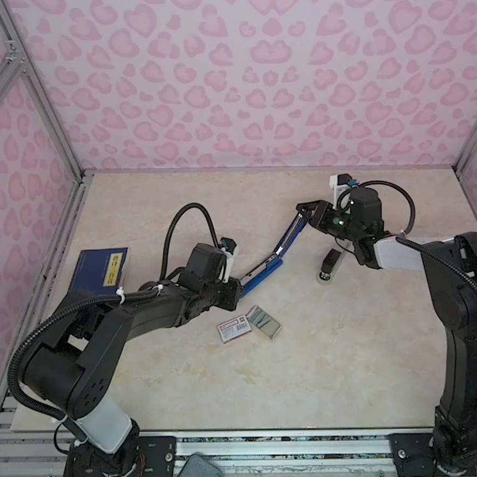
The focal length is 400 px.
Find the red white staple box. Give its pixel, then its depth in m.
(230, 330), 0.899 m
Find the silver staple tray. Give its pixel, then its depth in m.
(256, 315), 0.927 m
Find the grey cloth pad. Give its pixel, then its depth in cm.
(198, 472), 70.5 cm
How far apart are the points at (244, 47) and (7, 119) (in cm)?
58.1
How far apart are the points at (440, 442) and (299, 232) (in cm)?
50.2
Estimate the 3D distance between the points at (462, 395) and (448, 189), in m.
0.72
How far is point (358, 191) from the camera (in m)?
0.85
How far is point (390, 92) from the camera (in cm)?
107.2
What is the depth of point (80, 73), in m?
1.01
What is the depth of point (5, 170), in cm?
92.5
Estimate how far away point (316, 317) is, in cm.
93.3
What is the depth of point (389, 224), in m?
1.10
